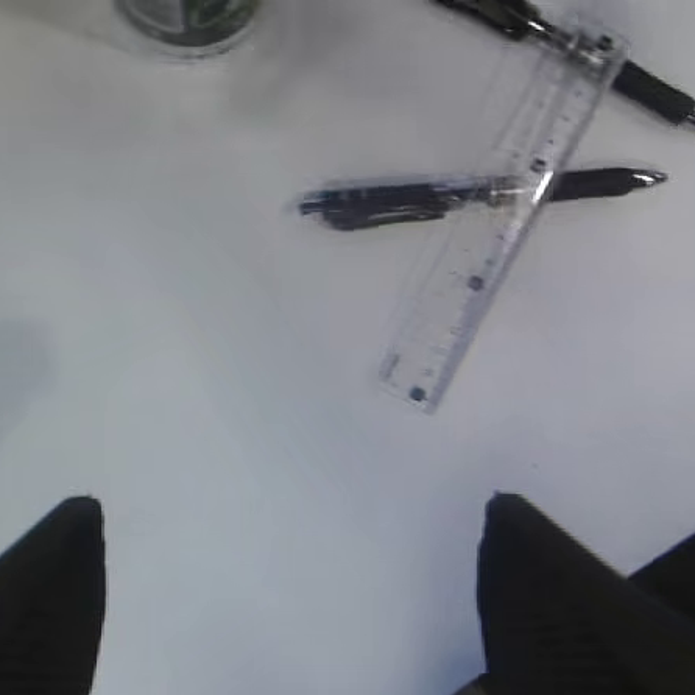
**In a right-to-left scan of the image, is the pen @ (658, 94) met before or after the midpoint?**
before

**If the gripper were directly over the pen @ (658, 94) but should be over the bottle @ (190, 30), which way should it shift to correct the error, right or left?**
left

**Which image half, left or right, should the arm drop a lid in so it shares a side with the bottle @ (190, 30)?**
left

